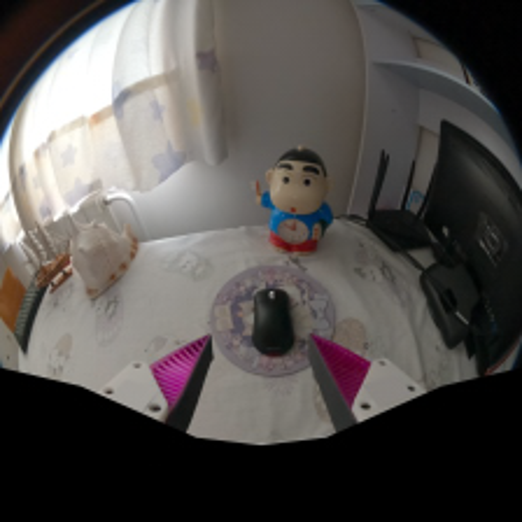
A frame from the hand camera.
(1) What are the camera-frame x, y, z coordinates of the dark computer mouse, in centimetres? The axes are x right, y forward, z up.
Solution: [2.0, 30.3, -11.5]
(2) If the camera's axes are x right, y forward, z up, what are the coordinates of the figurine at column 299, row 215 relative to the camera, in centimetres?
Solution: [7.3, 37.8, 8.5]
